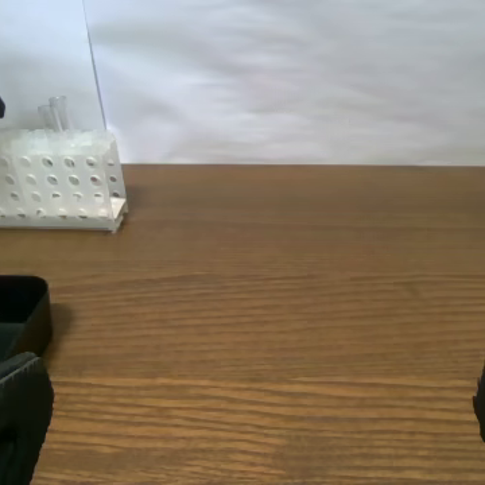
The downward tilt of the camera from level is 33 degrees.
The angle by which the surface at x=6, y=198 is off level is 87 degrees.
